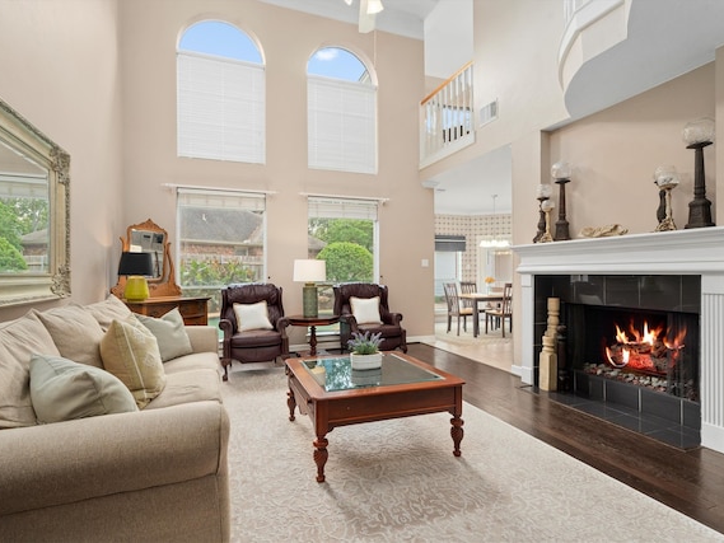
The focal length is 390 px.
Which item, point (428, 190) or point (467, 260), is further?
point (467, 260)

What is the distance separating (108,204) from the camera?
4.16 meters

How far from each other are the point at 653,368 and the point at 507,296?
11.7ft

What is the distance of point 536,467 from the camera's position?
2.30 metres

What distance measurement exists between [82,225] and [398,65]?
5.06m

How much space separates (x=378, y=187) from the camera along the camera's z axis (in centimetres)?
609

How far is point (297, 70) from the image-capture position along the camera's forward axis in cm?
563

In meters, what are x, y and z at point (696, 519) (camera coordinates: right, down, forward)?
(1.51, 1.12, 1.84)

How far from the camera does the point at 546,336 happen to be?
3.91 m

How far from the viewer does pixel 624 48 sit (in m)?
2.63

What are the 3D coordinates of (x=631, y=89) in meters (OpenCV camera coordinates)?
(2.15, -1.46, 3.23)

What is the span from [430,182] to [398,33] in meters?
2.38

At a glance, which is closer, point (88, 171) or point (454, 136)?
point (88, 171)

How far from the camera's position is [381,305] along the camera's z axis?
5458mm

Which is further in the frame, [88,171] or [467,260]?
[467,260]

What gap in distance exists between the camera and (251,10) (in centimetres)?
536

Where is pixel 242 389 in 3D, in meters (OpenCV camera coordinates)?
(-1.16, 1.15, 3.79)

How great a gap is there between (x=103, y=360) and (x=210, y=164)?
3800mm

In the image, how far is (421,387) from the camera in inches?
92.0

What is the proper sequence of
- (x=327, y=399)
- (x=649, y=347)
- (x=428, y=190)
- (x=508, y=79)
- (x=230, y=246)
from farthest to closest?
(x=428, y=190) > (x=230, y=246) > (x=508, y=79) > (x=649, y=347) > (x=327, y=399)

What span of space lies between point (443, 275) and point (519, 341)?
5759mm

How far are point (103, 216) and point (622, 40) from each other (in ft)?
15.1

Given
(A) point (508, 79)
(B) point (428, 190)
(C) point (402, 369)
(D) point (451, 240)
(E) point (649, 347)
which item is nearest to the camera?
(C) point (402, 369)
